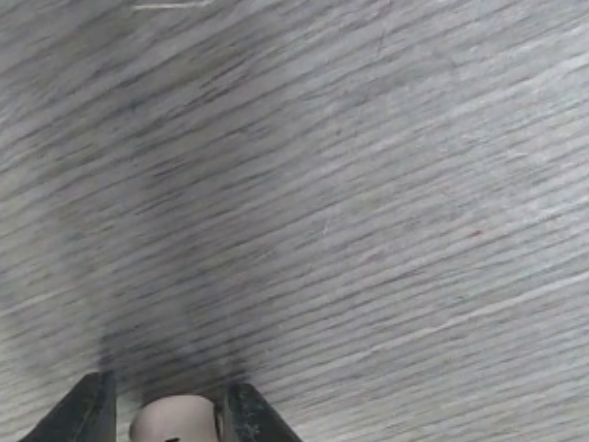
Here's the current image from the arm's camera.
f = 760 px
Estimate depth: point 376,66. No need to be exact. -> about 13 centimeters
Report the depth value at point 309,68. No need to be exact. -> about 13 centimeters
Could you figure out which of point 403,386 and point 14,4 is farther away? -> point 403,386
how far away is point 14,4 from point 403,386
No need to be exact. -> about 10 centimeters
